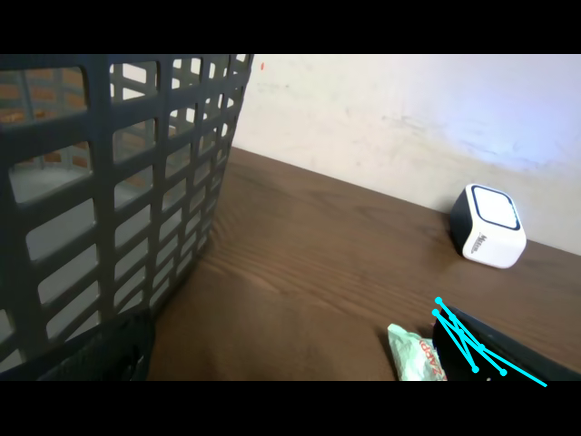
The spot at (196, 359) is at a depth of 24 cm.
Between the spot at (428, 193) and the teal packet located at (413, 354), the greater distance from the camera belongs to the spot at (428, 193).
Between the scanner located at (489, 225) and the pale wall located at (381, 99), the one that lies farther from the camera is the pale wall.
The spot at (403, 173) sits 58 cm from the camera.
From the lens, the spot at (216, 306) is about 29 cm away.
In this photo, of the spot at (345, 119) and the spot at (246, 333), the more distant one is the spot at (345, 119).
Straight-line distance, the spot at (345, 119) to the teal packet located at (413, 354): 43 cm.
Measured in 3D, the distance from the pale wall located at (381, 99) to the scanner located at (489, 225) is 28 cm.
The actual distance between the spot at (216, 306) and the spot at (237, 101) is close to 19 cm.
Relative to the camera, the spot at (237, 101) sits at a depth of 23 cm.
